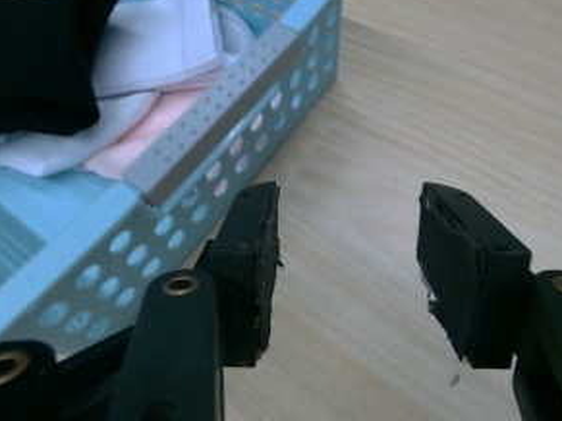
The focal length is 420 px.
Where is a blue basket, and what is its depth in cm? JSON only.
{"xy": [41, 279], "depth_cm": 11.2}
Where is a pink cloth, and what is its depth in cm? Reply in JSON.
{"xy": [109, 163], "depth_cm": 21.1}
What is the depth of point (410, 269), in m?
0.192
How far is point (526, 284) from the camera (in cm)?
7.0
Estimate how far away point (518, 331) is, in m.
0.072
